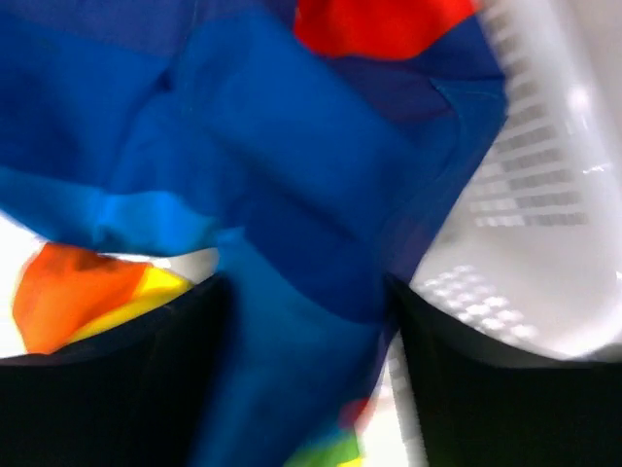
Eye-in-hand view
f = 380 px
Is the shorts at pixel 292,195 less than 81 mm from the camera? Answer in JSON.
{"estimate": false}

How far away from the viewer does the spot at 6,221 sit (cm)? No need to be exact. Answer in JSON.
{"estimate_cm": 28}

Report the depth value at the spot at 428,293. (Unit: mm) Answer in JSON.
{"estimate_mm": 258}

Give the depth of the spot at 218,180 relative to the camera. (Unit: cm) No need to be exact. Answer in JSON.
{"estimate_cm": 17}

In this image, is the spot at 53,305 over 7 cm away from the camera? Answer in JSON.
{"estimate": true}

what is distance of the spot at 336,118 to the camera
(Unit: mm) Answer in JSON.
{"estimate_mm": 165}

